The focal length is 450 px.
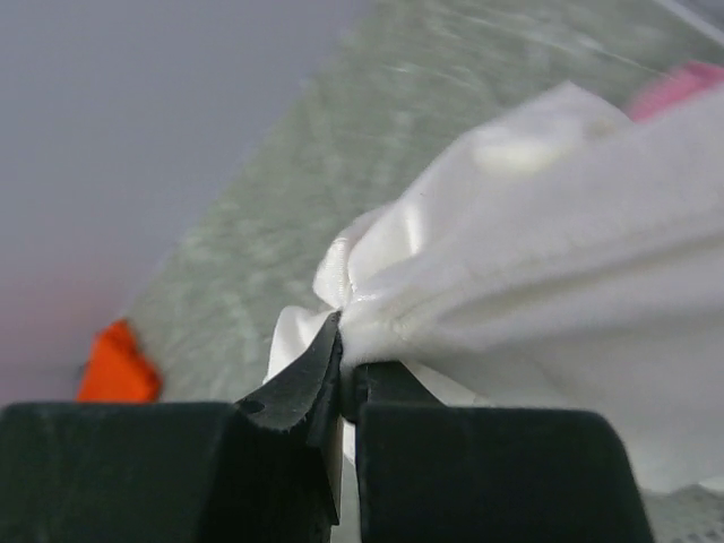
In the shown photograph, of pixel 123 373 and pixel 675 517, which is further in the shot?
pixel 123 373

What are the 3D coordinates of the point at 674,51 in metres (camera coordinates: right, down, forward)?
(0.274, -0.197, 0.397)

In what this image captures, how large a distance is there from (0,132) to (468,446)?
702 mm

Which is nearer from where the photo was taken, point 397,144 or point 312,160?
point 397,144

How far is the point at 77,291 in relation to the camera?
805mm

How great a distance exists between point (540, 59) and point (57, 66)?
543 mm

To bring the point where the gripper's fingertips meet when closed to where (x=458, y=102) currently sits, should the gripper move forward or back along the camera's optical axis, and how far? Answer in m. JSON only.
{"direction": "forward", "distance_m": 0.358}

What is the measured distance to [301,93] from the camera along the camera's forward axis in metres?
0.645

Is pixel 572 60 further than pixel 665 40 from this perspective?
Yes

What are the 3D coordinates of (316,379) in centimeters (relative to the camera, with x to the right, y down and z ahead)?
(-1.1, 2.2, 8.9)

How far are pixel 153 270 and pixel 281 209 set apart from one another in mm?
321

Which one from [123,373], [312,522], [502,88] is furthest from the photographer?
[123,373]

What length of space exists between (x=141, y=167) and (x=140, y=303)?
269 mm

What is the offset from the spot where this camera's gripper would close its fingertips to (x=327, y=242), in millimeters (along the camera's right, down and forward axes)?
(-53, -54, 438)

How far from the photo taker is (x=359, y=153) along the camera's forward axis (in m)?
0.576

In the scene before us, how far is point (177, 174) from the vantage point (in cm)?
71.5

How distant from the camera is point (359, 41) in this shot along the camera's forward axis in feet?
1.959

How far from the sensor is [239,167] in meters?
0.701

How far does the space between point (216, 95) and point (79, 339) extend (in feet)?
2.021

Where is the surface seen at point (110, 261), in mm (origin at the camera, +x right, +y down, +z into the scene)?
(-467, -13, 789)

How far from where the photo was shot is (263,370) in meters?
0.627

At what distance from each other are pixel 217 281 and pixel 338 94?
33.8 cm

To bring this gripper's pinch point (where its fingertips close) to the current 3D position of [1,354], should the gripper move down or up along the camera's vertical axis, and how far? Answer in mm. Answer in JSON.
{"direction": "down", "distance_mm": 144}

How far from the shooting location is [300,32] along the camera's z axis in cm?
63.0

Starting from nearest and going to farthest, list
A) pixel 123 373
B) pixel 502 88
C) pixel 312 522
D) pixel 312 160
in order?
pixel 312 522 → pixel 502 88 → pixel 312 160 → pixel 123 373

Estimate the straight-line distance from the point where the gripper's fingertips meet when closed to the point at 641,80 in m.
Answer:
0.413

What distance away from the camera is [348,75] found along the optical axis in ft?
1.966
